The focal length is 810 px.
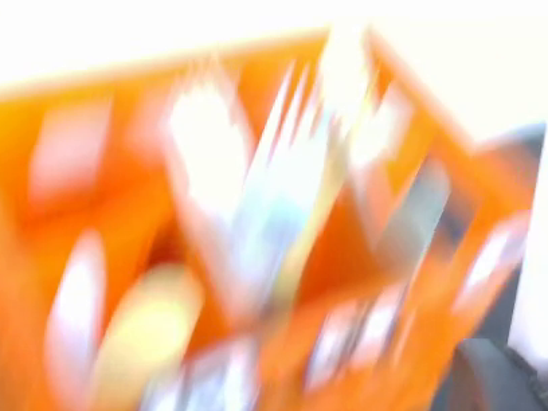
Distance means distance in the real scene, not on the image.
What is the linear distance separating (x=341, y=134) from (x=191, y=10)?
0.337 ft

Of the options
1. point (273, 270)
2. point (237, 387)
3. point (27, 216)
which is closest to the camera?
point (237, 387)

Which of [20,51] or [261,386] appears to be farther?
[20,51]

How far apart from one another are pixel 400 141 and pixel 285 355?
168 millimetres

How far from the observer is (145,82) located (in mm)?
360

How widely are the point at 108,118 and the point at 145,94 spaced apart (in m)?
0.02

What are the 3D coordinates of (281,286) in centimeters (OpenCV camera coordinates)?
(0.3, 3.2, 32.3)

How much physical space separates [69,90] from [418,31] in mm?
211

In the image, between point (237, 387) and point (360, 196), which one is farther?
point (360, 196)

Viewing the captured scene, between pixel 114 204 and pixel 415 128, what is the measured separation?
15.3 cm

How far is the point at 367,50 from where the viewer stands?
429 mm

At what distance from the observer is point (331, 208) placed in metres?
0.35

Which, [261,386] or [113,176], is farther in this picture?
[113,176]

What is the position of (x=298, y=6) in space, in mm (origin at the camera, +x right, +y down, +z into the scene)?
(12, -99, 404)

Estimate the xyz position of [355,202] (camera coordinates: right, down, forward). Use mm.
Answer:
(33, -1, 331)

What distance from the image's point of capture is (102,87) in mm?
349

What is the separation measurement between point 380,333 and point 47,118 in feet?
0.54

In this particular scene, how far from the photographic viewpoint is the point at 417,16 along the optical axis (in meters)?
0.45

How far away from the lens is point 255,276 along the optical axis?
1.006 feet

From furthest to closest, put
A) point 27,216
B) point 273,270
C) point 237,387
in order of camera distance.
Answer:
point 27,216 > point 273,270 > point 237,387

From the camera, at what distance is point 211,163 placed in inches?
13.04

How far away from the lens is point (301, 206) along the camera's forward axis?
1.090 ft

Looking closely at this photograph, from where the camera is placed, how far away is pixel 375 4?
427 millimetres
